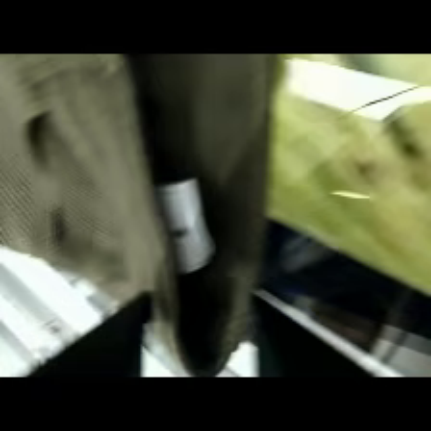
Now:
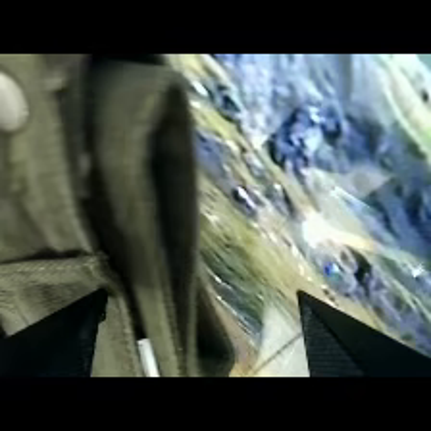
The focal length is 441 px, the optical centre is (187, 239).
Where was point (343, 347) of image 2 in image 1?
on the gripper
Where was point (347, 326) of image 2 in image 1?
on the gripper
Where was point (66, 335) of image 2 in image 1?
on the gripper
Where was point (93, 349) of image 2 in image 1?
on the gripper
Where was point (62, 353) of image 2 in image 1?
on the gripper
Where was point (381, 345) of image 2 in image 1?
on the gripper
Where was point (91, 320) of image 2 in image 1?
on the gripper
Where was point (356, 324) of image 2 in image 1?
on the gripper
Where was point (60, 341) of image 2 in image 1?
on the gripper
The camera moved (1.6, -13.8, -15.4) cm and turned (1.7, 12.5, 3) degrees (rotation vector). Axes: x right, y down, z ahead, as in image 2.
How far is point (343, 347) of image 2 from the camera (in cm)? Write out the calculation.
In image 1: it moves with the camera, so can't triangulate
Depth by eye: about 13.7 cm
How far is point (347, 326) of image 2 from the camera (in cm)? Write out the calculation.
In image 1: it moves with the camera, so can't triangulate
Depth by eye: about 13.8 cm
